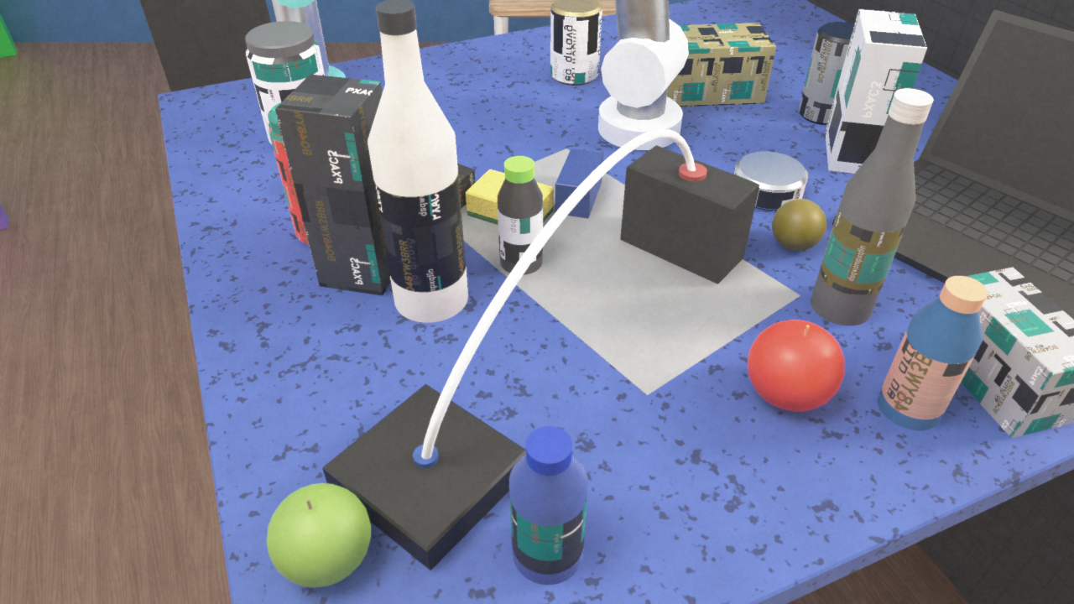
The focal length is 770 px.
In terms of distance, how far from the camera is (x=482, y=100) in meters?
1.12

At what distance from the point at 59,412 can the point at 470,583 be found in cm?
163.6

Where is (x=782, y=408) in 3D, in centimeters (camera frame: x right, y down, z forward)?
(21.2, 9.2, 66.4)

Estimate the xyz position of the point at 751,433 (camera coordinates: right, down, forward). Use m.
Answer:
(0.185, 0.113, 0.663)

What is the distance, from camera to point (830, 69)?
1.01m

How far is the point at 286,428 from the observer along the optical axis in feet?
2.19

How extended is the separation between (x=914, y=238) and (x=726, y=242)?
241mm

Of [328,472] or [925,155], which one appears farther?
[925,155]

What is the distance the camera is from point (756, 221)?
0.90 m

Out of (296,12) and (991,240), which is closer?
(991,240)

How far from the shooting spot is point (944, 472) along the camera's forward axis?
24.87 inches

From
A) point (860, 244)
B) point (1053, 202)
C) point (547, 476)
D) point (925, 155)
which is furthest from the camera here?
point (925, 155)

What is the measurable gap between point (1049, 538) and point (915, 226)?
0.72 meters

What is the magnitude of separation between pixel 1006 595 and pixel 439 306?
1.22 meters

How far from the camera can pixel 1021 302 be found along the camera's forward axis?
667mm

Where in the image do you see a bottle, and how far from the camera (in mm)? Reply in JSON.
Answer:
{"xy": [872, 217], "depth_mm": 680}

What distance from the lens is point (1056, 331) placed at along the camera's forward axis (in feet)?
2.10

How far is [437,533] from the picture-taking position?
55.7 centimetres
